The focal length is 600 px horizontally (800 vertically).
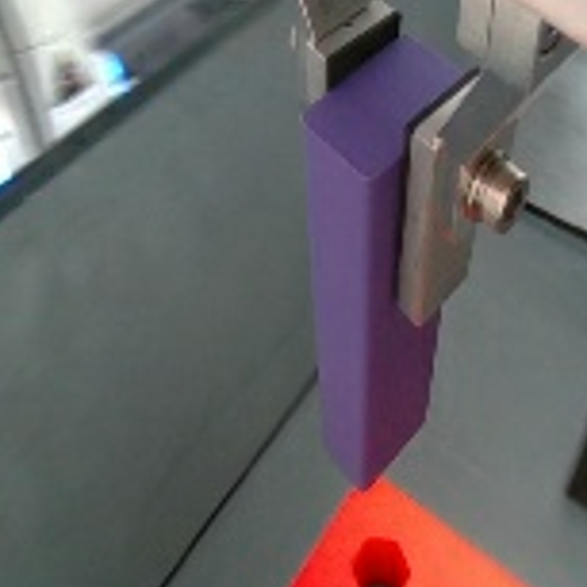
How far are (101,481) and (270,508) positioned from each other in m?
0.122

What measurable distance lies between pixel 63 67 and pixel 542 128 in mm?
464

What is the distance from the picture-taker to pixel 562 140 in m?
0.599

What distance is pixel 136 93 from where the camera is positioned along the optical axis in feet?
1.552

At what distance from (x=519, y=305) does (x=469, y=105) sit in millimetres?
469

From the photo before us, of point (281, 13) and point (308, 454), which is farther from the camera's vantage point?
point (281, 13)

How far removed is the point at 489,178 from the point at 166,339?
35.5cm

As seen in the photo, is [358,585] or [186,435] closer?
[358,585]

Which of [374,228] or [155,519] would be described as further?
[155,519]

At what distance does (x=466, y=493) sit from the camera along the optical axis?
1.452 ft

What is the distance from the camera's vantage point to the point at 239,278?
482 millimetres

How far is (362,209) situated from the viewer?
0.124m

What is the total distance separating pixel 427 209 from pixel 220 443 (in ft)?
1.175

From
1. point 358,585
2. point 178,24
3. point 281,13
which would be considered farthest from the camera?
point 178,24

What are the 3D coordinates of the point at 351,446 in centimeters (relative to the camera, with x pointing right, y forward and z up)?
(1.8, 18.1, -3.5)

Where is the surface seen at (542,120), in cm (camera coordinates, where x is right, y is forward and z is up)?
(25.7, 61.0, 13.4)

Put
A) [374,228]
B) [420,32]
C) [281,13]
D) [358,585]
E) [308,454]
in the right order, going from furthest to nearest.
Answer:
[420,32], [281,13], [308,454], [358,585], [374,228]

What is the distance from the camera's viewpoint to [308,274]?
20.38 inches

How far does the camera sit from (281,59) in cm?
52.9

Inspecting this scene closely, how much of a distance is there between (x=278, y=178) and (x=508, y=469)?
25.8 centimetres

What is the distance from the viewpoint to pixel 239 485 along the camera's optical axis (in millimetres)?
464

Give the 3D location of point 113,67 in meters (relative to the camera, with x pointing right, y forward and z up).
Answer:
(-0.178, 0.635, 0.168)

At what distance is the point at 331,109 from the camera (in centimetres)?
13.2
